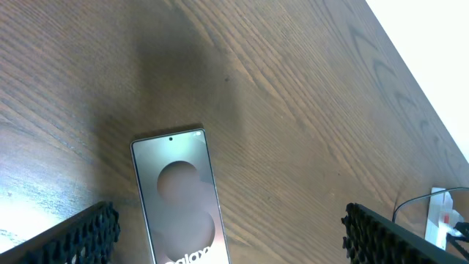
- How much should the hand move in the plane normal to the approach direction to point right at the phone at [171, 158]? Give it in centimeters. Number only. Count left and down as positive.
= 6.4, 5.7
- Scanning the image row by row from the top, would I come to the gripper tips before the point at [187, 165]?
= no
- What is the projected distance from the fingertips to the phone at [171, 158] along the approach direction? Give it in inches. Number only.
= 5.2
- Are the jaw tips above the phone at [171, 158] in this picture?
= no
